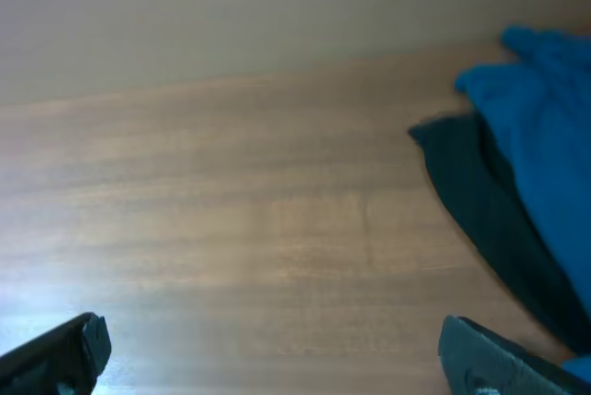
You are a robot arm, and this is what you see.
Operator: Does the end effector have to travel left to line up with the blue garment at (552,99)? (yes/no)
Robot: No
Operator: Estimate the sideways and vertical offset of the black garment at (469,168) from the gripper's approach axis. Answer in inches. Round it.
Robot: right 8, down 2
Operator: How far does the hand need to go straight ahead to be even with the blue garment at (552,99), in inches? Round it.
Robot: 13
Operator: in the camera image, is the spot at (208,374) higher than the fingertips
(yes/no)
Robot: No
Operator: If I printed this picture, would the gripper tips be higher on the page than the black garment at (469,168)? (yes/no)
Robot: No
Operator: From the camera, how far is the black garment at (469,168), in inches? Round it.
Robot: 14
